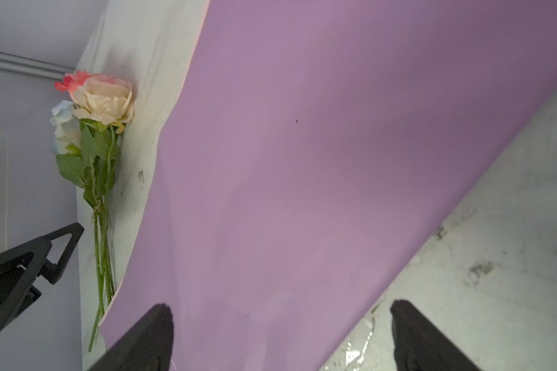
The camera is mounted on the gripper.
<question>How far must the jaws travel forward to reach the level of the lilac paper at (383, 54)? Tell me briefly.</question>
<answer>Close to 9.2 cm.</answer>
<question>Which way is the cream rose at (102, 97), left or right of the gripper jaws? Tell me briefly.</question>
<answer>Hmm, left.</answer>
<question>Along the gripper frame's vertical axis, how far is the lilac paper from where the gripper points? Tell me briefly.</question>
<answer>Nudge it 7.0 cm up.</answer>
<question>I need to line up with the lilac paper. How far sideways? Tell me briefly.</question>
<answer>It's 5.9 cm to the right.</answer>
<question>Approach-axis distance from fingertips to the cream rose at (102, 97), please. Tell me briefly.</question>
<answer>It's 30.0 cm.</answer>
